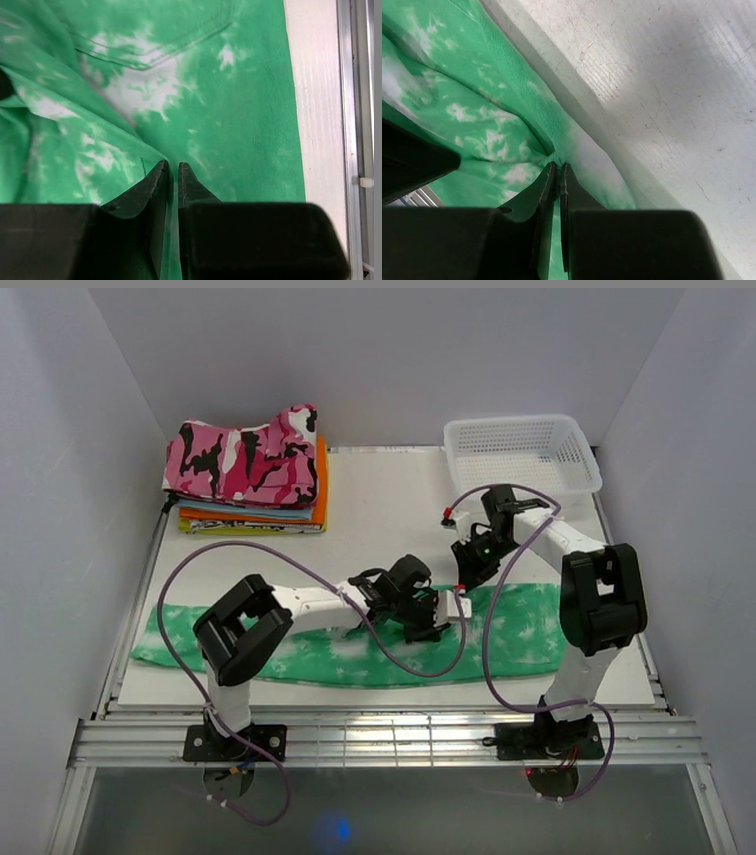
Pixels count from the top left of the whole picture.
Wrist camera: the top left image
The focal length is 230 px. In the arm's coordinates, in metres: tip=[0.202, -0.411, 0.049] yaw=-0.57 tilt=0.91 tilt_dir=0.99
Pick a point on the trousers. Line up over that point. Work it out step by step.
Trousers: pixel (245, 117)
Where the gripper would land: (175, 165)
Error right in the image ≈ 0.054 m
Error up in the image ≈ 0.037 m
Image right, in the arm's axes = (cos(yaw), sin(yaw)) = (cos(-0.57), sin(-0.57)) = (0.842, -0.540)
Image up, in the arm's axes = (-sin(yaw), cos(yaw)) = (0.540, 0.842)
Move = error right * image right + error up * image up = 0.054 * (0.842, -0.540) + 0.037 * (0.540, 0.842) = (0.065, 0.002) m
New position = tip + move = (0.202, -0.411) + (0.065, 0.002) = (0.267, -0.409) m
Length of the move = sqrt(0.065^2 + 0.002^2) = 0.065 m
Lined up already (within 0.02 m)? 0.065 >= 0.02, so no
